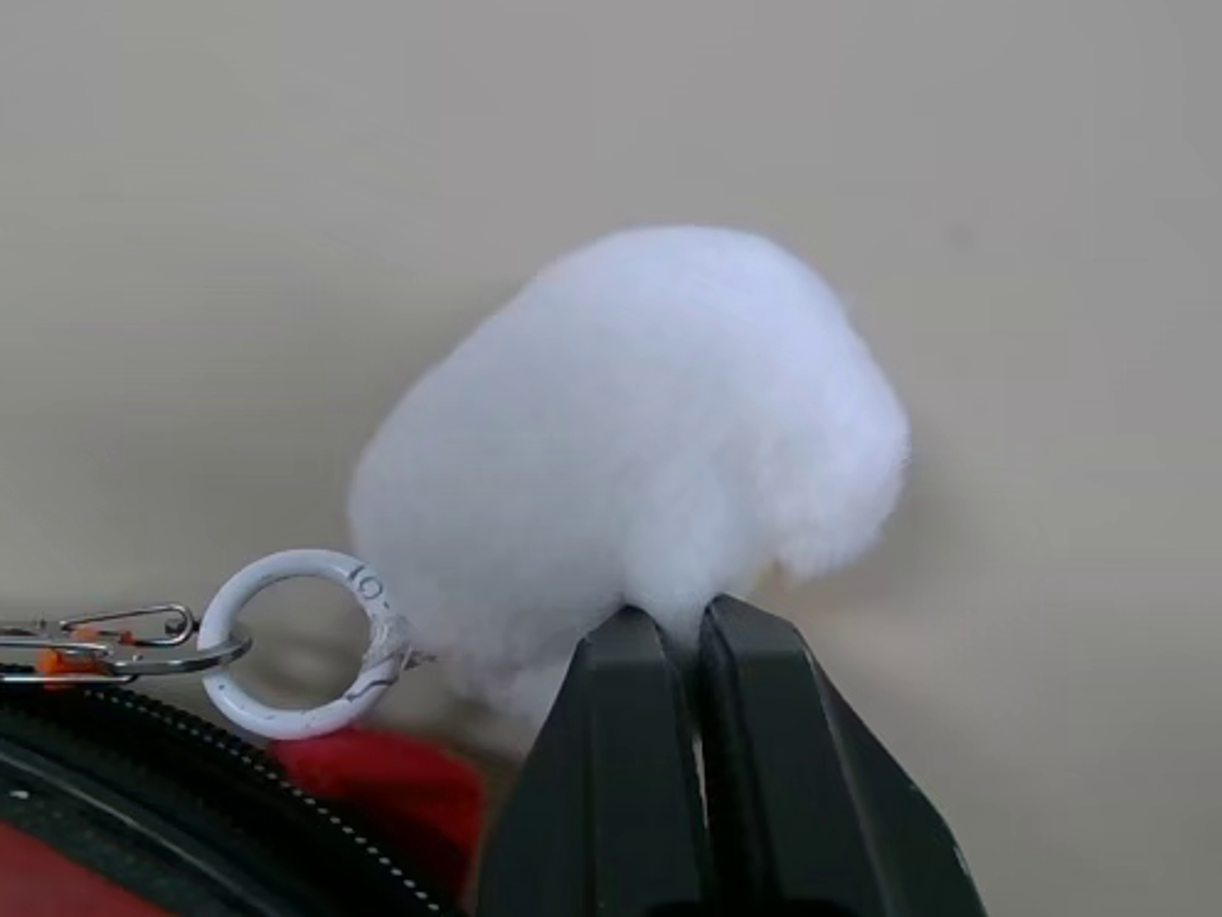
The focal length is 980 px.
**Question:** How wide is the small white plush charm located at (x=671, y=422), for grasping purposes?
(A) 3.2cm
(B) 5.6cm
**Answer:** B

**Question:** Guess how far the small white plush charm located at (x=671, y=422) is from the lens.
(A) 9.4cm
(B) 2.0cm
(C) 3.3cm
(D) 5.6cm
**Answer:** A

